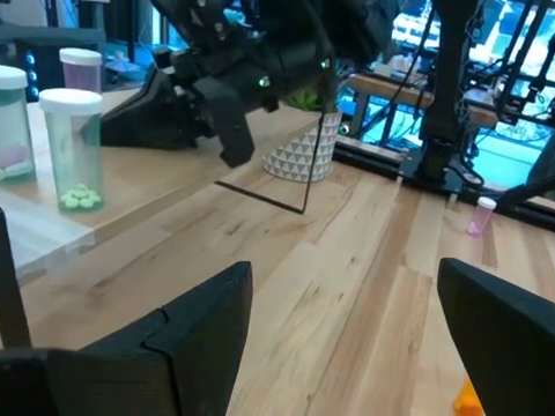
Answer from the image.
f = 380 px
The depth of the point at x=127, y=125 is 29cm.
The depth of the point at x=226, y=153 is 25cm.
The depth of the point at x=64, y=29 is 315cm.
